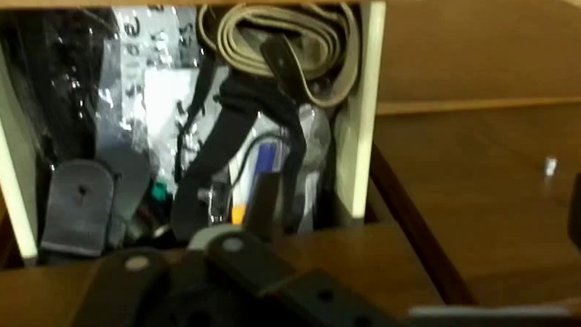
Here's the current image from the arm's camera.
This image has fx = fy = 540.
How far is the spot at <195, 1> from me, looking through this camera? 362 mm
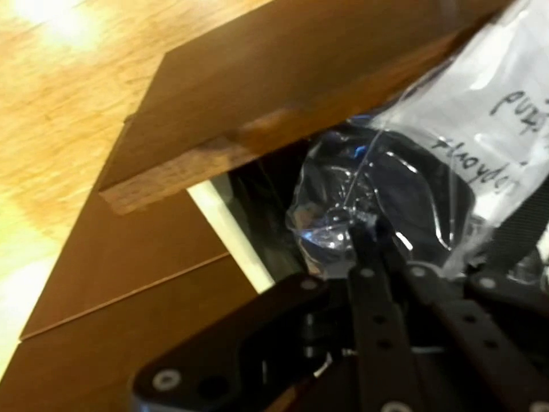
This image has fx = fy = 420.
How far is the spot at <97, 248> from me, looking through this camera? 629 mm
